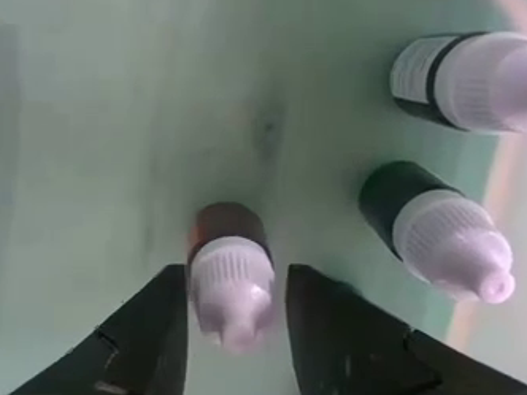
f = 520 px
Query: Should the jaws be shifted right to match up with the tiny white-capped bottle at pixel 480,81? (Y/N)
Result: Y
